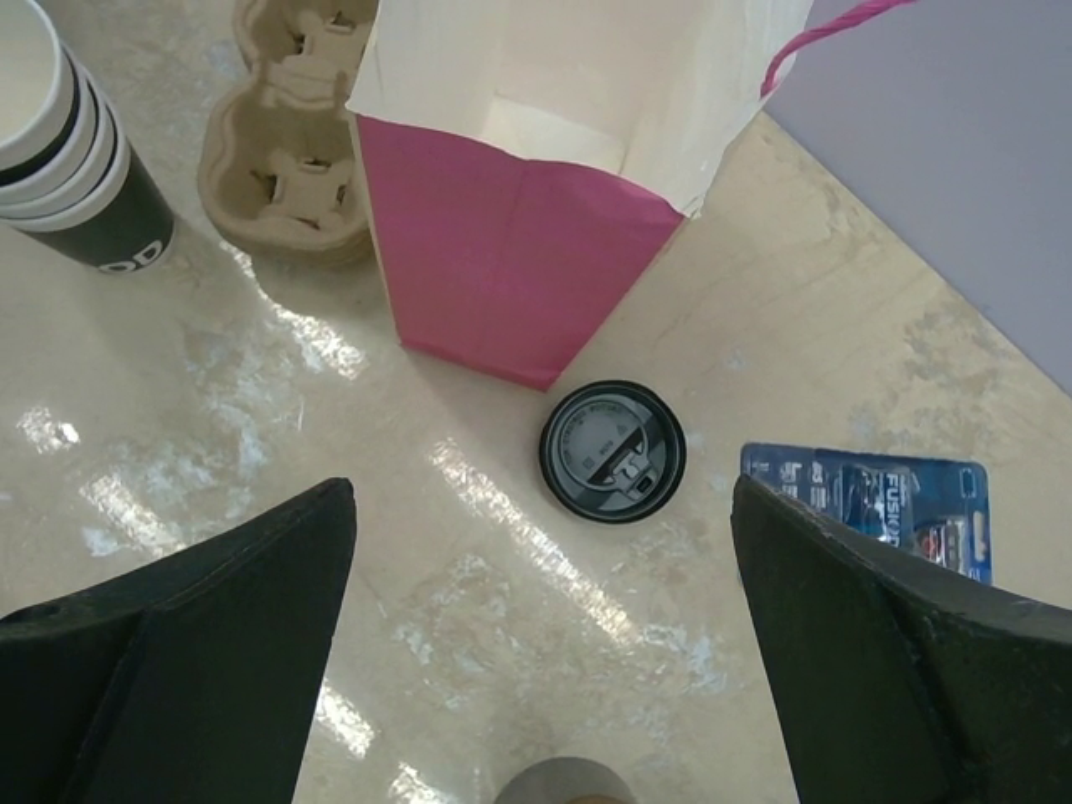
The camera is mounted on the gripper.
**Question:** Looking at the picture, what's the actual width of the round black plastic lid? Round it. Reply in plain English.
**Answer:** I'd put it at 9 centimetres.

**Question:** Along the viewing direction, how far away is the blue blister pack? Round it. Reply in plain English.
**Answer:** Depth: 48 centimetres.

